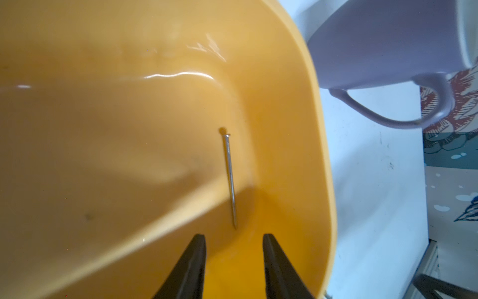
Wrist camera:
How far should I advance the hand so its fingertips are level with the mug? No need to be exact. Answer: 3 inches
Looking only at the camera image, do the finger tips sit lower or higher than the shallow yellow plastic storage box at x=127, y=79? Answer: lower
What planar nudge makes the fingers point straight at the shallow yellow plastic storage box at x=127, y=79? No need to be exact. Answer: left: 2 inches / up: 3 inches
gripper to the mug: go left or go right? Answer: right
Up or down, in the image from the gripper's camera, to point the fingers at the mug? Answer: up
